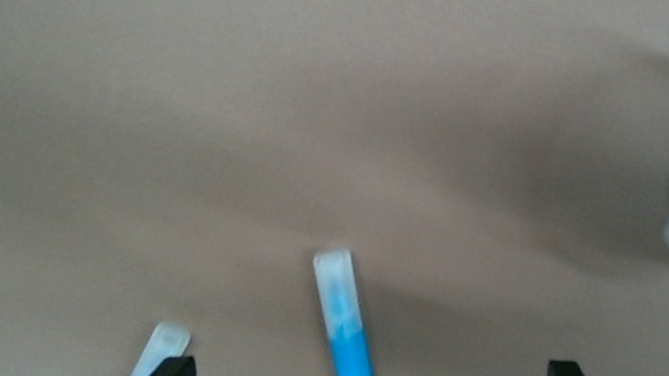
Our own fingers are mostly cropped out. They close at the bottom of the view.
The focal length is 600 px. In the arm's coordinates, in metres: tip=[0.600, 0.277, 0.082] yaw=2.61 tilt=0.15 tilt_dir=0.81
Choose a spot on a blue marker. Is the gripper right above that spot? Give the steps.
Blue marker: pixel (333, 264)
Spot straight below the gripper: (395, 255)
Error right in the image ~ -0.025 m
Error up in the image ~ -0.002 m
Image right, in the arm's axes = (cos(yaw), sin(yaw)) = (cos(2.61), sin(2.61)) = (-0.862, 0.507)
Image up, in the arm's axes = (-sin(yaw), cos(yaw)) = (-0.507, -0.862)
Move = error right * image right + error up * image up = -0.025 * (-0.862, 0.507) + (-0.002) * (-0.507, -0.862) = (0.023, -0.011) m
Target = tip + move = (0.600, 0.277) + (0.023, -0.011) = (0.623, 0.266) m
Distance to move = sqrt(0.023**2 + (-0.011)**2) = 0.025 m
Lined up (within 0.02 m)? 0.025 >= 0.02, so no
